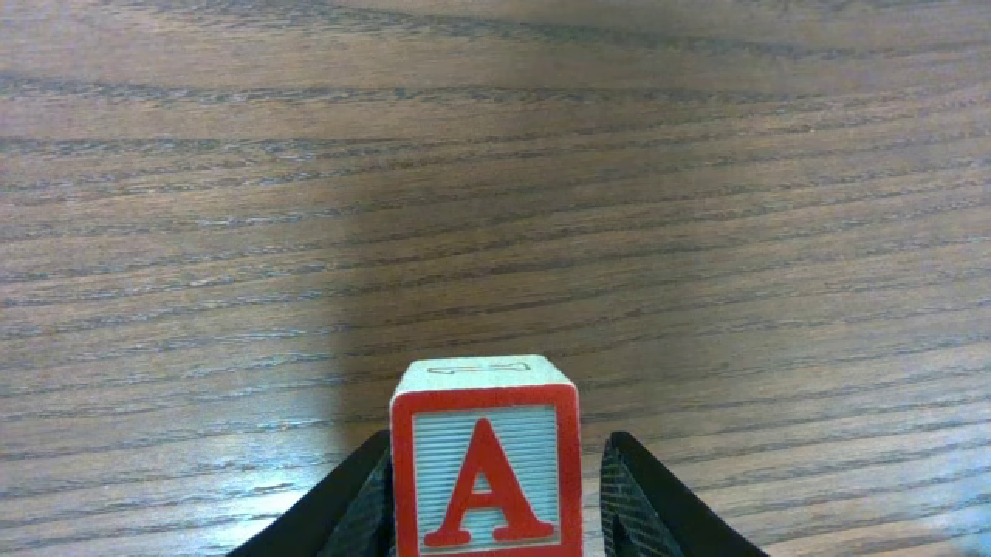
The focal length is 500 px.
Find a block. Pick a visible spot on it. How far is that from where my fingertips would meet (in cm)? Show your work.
Where the fingertips would meet: pixel (494, 456), depth ≈ 9.5 cm
Block: pixel (483, 410), depth ≈ 7.8 cm
Forward = object depth - fingertip depth = 7.8 - 9.5 = -1.7 cm
Right of the fingertips ≈ -0.2 cm
Down from the fingertips ≈ -1.3 cm
Straight-line distance = √(forward² + right² + down²) = √((-1.7)² + (-0.2)² + (-1.3)²) = 2.1 cm
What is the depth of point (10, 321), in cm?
10.0
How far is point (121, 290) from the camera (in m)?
0.102
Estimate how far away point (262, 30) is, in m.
0.104
